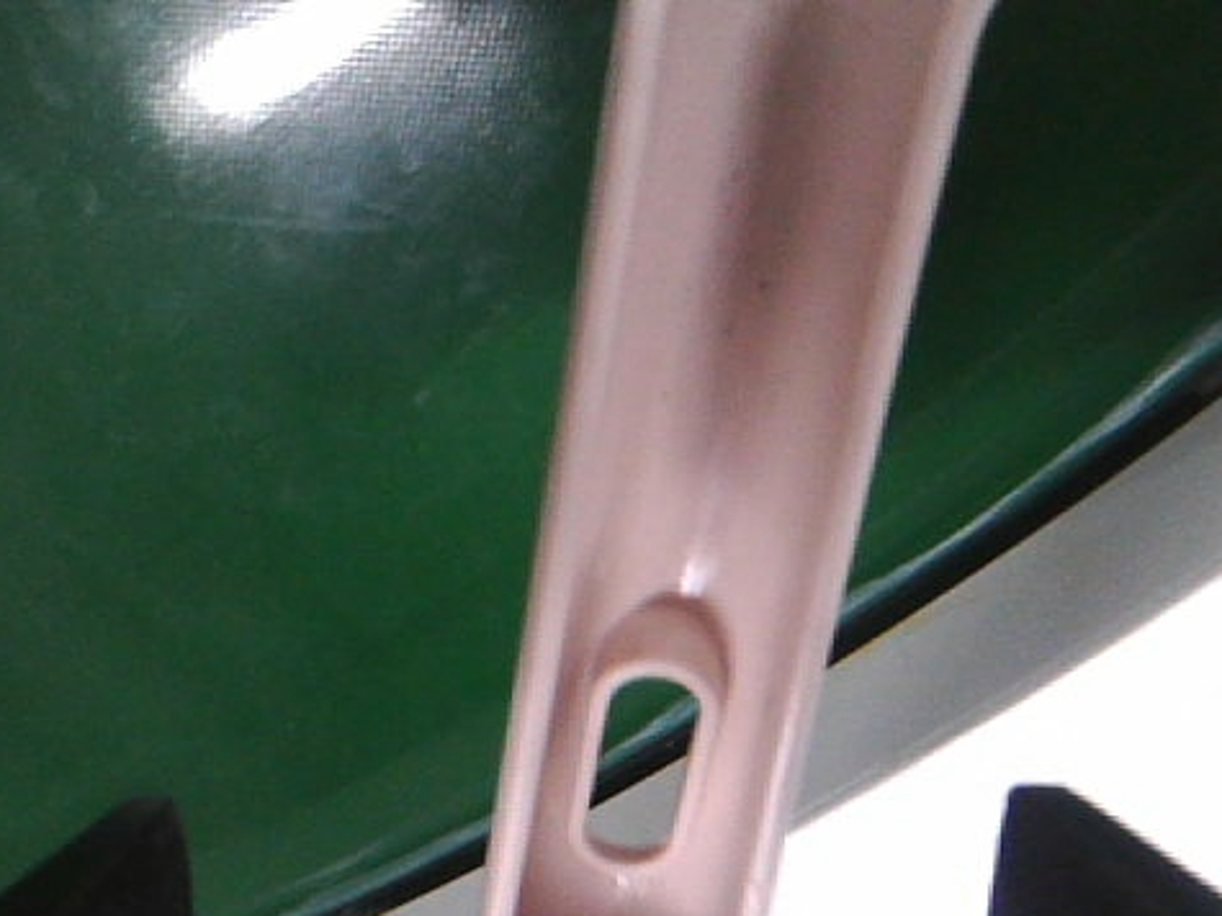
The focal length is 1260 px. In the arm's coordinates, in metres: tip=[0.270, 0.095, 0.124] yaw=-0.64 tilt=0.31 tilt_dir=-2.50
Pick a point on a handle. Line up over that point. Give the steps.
Handle: pixel (775, 129)
Going straight down, the gripper lands at: (608, 724)
Gap right in the picture ≈ 0.012 m
Gap up in the picture ≈ 0.058 m
Picture right, in the arm's axes = (cos(yaw), sin(yaw)) = (cos(-0.64), sin(-0.64)) = (0.802, -0.597)
Picture up, in the arm's axes = (-sin(yaw), cos(yaw)) = (0.597, 0.802)
Move = gap right · picture right + gap up · picture up = 0.012 · (0.802, -0.597) + 0.058 · (0.597, 0.802) = (0.044, 0.039) m
Target = tip + move = (0.270, 0.095) + (0.044, 0.039) = (0.314, 0.134) m
Length of the move = √(0.044² + 0.039²) = 0.059 m
Already lined up (within 0.02 m)? 0.059 ≥ 0.02, so no
